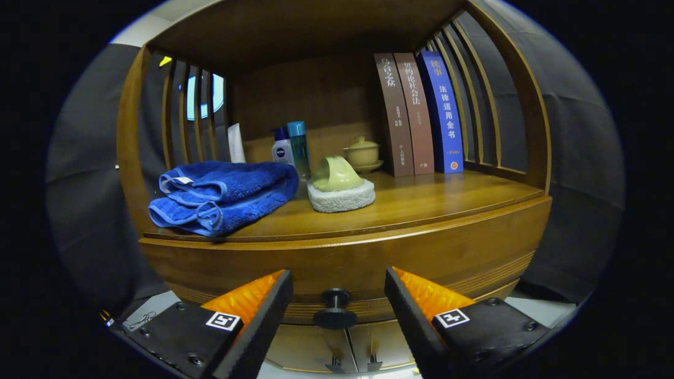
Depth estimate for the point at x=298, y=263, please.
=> Depth: 13.5 cm.
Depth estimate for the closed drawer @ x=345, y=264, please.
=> Depth: 13.4 cm.
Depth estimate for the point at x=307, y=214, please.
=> Depth: 20.5 cm.
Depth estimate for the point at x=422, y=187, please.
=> Depth: 24.6 cm.
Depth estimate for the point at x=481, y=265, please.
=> Depth: 13.1 cm.
